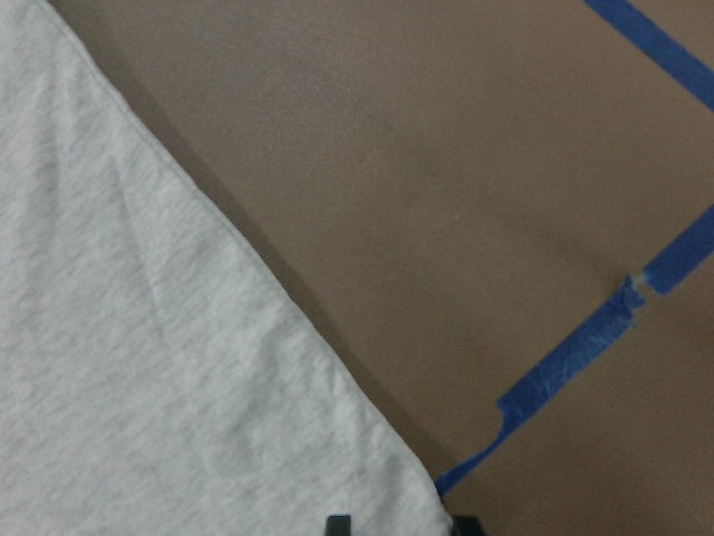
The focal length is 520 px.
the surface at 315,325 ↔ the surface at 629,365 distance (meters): 0.097
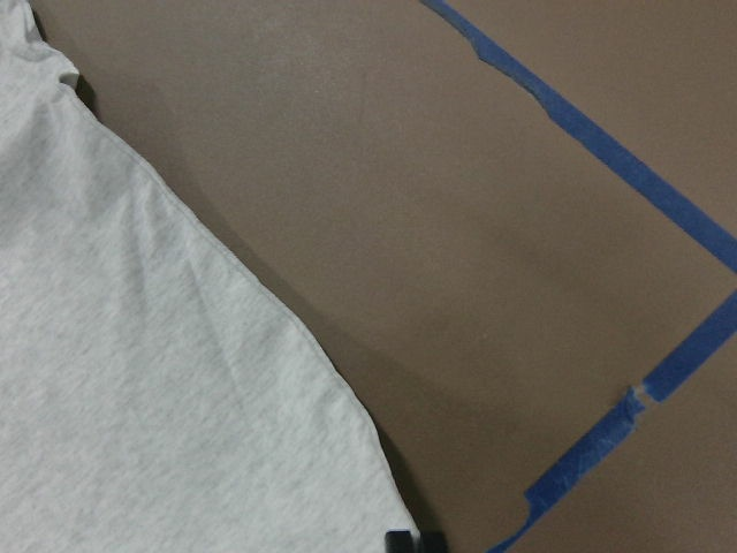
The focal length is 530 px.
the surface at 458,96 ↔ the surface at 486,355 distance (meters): 0.111
